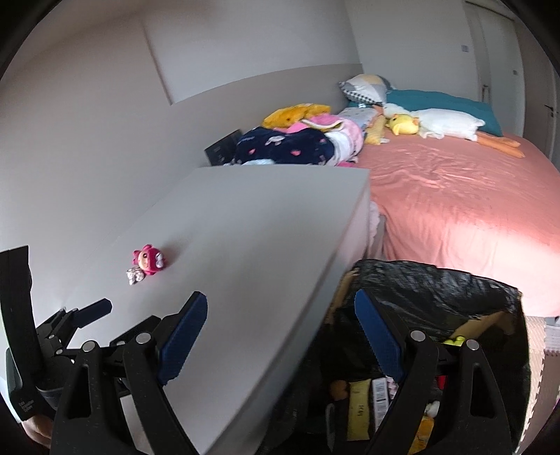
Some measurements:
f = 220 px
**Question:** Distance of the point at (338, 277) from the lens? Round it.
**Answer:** approx. 0.28 m

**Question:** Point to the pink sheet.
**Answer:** (454, 209)

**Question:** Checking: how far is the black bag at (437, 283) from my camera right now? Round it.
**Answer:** approx. 0.26 m

